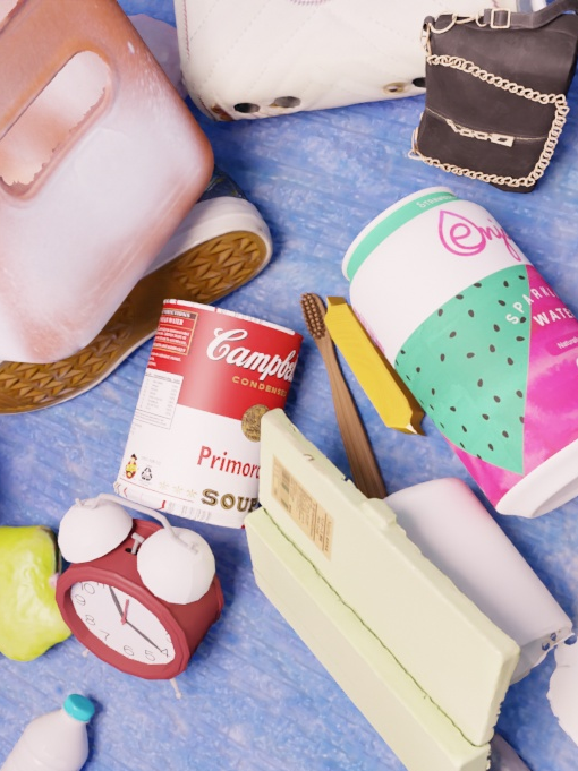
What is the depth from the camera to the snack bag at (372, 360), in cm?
60.2
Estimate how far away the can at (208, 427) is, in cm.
61.4
